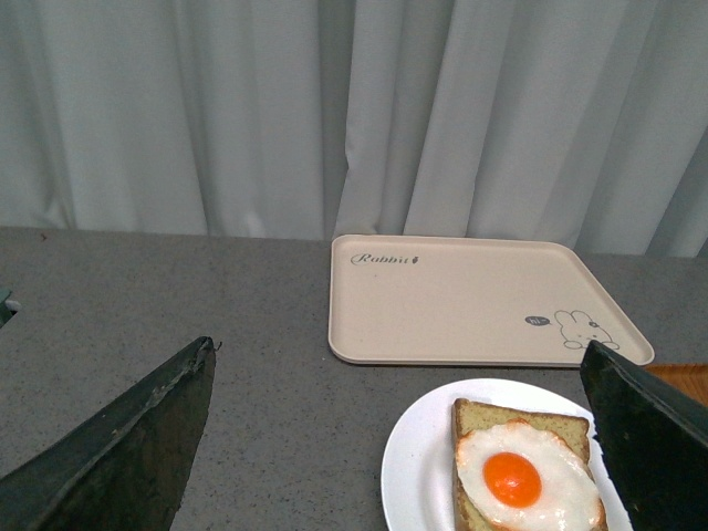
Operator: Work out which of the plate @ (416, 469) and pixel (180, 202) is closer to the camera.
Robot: The plate @ (416, 469).
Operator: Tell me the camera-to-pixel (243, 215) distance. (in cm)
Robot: 67.2 cm.
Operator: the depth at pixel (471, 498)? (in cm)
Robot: 32.6 cm.
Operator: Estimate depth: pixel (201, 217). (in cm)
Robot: 67.3 cm.
